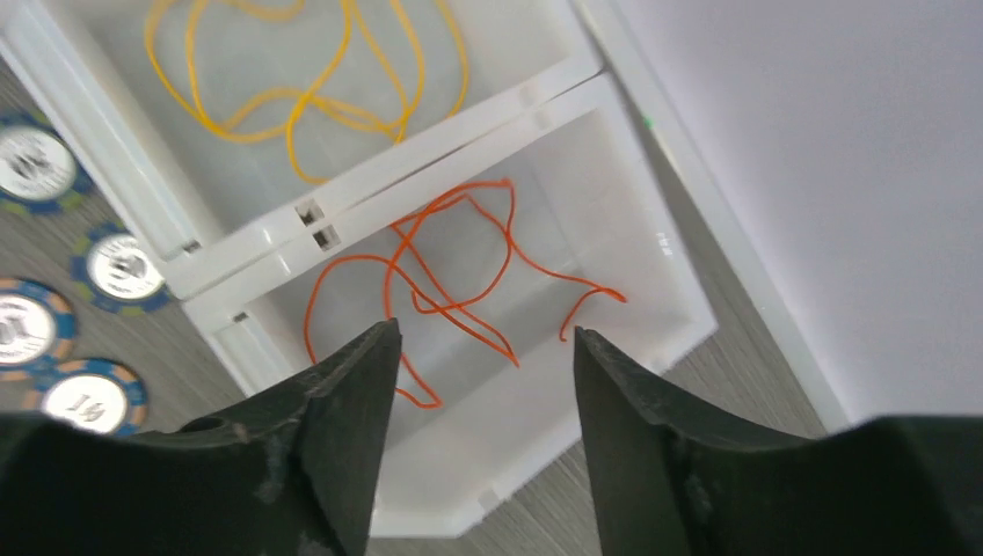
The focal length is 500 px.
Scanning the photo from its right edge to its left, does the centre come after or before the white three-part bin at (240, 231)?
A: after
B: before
B

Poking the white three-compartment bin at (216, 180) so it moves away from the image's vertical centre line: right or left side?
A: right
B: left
A

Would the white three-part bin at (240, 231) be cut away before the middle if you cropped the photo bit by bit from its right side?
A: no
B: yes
A

